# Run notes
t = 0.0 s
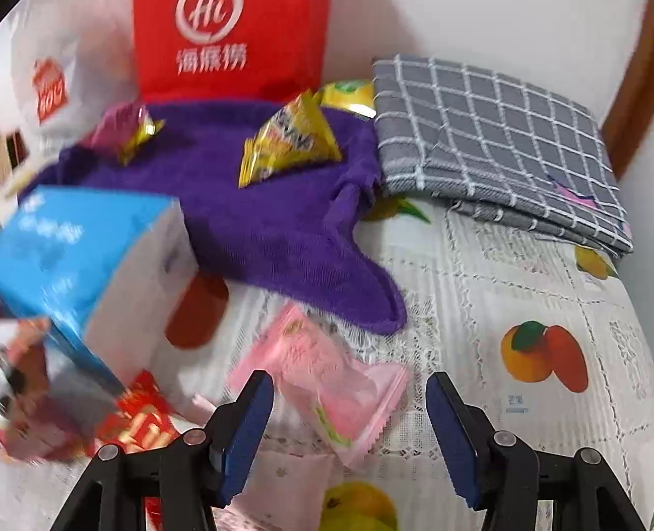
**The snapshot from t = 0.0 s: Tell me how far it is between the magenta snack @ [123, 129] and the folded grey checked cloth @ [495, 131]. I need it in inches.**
15.5

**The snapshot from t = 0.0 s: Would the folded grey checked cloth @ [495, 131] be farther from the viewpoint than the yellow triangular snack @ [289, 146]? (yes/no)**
yes

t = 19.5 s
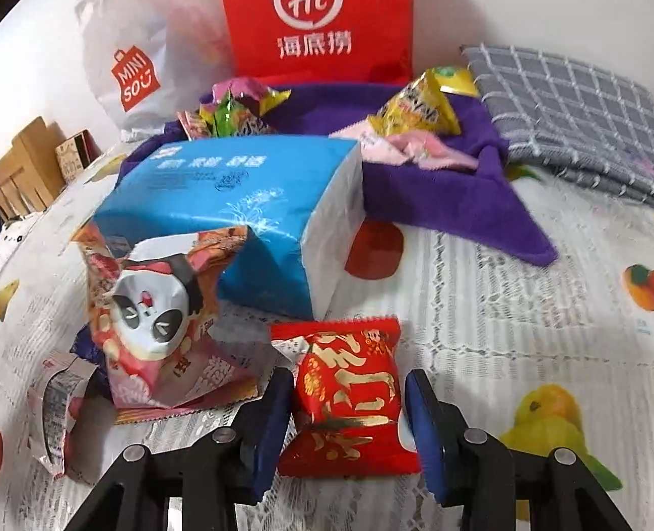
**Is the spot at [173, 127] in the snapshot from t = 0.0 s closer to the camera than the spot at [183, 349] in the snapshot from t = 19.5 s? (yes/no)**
no

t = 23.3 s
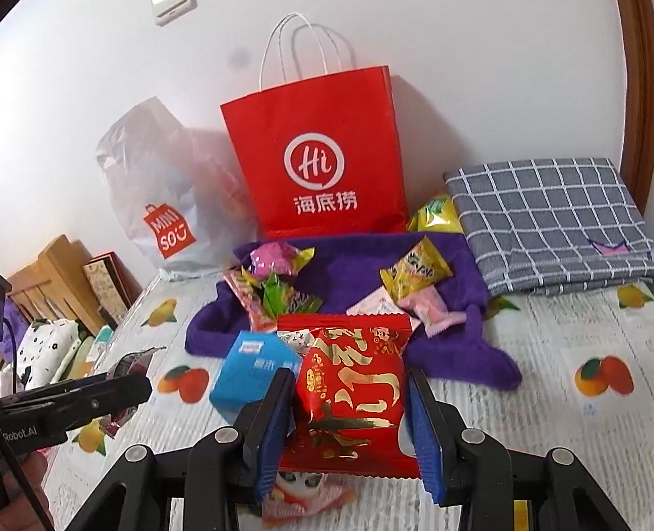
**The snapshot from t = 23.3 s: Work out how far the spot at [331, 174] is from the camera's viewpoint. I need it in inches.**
16.3

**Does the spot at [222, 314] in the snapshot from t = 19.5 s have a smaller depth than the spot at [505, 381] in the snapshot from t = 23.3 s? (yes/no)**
yes

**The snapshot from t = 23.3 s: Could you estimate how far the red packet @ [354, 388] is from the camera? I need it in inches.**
3.8

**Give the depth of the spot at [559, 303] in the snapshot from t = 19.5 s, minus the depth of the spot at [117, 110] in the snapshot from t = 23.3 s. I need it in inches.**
-14.1

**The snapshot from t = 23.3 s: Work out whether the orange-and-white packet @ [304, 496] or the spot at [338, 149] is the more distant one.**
spot at [338, 149]

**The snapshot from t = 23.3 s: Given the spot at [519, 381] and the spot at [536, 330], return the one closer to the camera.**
spot at [519, 381]

